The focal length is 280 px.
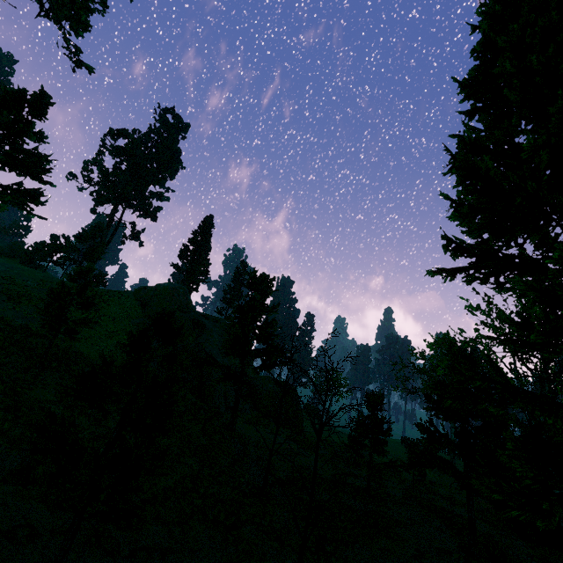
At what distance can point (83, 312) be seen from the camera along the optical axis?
28.1m

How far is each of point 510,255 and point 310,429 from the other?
38997 mm

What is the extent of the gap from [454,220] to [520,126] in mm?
6401

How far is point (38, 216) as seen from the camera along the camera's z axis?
23.1 metres

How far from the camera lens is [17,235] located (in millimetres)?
74375

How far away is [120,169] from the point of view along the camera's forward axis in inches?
2045

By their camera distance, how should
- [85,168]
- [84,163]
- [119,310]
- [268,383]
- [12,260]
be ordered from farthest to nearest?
[12,260]
[84,163]
[85,168]
[268,383]
[119,310]

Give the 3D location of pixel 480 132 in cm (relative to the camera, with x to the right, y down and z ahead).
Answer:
(756, -566, 1068)

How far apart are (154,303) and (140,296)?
2.98 metres

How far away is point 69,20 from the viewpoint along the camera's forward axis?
24469 mm

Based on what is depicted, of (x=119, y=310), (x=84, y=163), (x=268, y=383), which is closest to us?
(x=119, y=310)

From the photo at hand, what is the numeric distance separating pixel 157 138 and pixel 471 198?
62.7 metres

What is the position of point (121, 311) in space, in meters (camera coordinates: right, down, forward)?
(-17.23, 3.27, 30.38)

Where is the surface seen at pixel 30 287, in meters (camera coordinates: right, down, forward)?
(-25.11, 0.57, 28.14)

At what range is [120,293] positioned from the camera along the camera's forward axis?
33.3 m

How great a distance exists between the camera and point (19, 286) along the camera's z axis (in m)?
27.5

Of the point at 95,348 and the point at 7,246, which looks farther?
the point at 7,246

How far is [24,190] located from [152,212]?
32291 mm

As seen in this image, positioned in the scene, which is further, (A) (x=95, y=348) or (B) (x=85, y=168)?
(B) (x=85, y=168)

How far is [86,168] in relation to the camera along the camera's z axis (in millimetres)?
44094

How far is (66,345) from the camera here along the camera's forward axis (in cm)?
2412

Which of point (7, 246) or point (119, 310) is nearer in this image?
point (119, 310)

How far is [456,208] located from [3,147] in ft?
103
